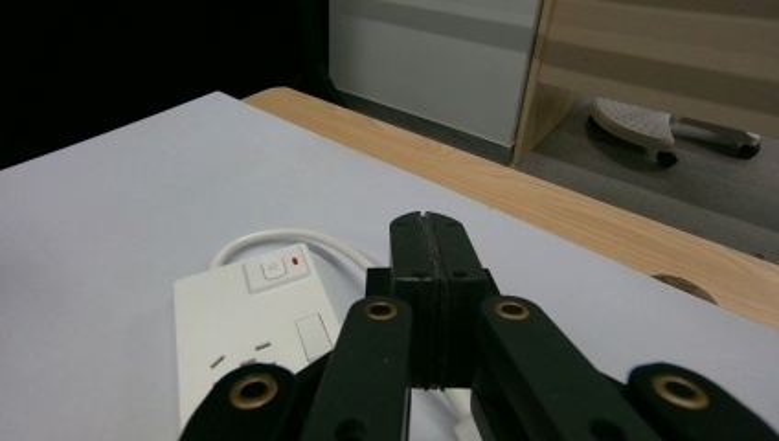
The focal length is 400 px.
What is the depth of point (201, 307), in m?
0.229
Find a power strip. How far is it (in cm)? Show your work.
Position in the image: (256, 315)
Edges: (178, 354), (325, 293)
Apparent size = √((325 - 178)² + (354 - 293)²) = 159 px
True size ≈ 8.3 cm
Distance from the camera = focal length × true size / apparent size = 400 × 8.3 / 159 = 20.9 cm
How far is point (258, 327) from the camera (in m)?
0.218
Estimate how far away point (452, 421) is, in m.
0.204
